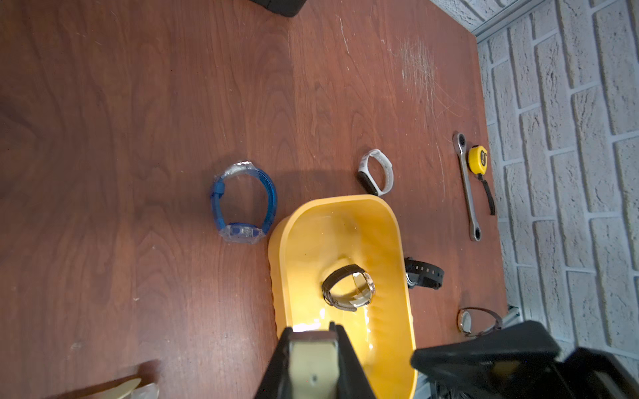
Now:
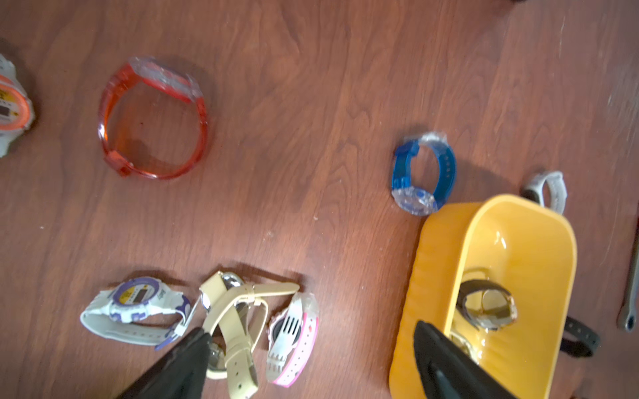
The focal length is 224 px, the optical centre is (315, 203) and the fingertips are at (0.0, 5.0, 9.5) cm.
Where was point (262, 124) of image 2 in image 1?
[8, 233]
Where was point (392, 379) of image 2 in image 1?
out of view
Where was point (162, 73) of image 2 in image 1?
out of view
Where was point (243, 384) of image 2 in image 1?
out of view
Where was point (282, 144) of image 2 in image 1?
[52, 242]
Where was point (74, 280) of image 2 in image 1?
out of view
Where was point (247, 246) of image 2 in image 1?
[45, 376]
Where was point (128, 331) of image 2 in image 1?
out of view
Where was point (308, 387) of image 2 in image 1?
out of view
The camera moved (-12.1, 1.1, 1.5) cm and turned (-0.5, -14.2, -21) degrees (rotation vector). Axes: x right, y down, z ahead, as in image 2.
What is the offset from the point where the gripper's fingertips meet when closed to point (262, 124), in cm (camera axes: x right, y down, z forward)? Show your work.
Match in image 1: (8, 233)
Lens distortion: small
Without the rotation = (8, 233) rotated by (0.5, 14.2, 21) degrees = (135, 147)
Shift in x = 135 − 262 = -127 px
Pixels from centre = 135 − 315 = -180 px
Depth = (focal length × move right − pixels from centre × move ahead) ÷ shift = (224 × (-12.1) − (-180) × 1.5) ÷ (-127) = (-2710.4 − (-270)) ÷ (-127) = -2440.4 ÷ (-127) = 19.2 cm
Right of the camera ≈ -4.6 cm
Down from the camera ≈ -6.4 cm
Offset = (right, down, depth) − fingertips = (-4.6, -6.4, 19.2) − (0.0, 5.0, 9.5) = (-4.6, -11.4, 9.7) cm
Is that point where the fingertips would close? no
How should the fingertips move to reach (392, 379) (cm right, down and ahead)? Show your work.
Match in image 1: out of view, so can't triangulate
Estimated depth ≈ 23.9 cm
Right of the camera ≈ 8.3 cm
Down from the camera ≈ 17.6 cm
Offset = (right, down, depth) − fingertips = (8.3, 17.6, 23.9) − (0.0, 5.0, 9.5) = (8.3, 12.6, 14.4) cm
Is that point where the fingertips would close? no
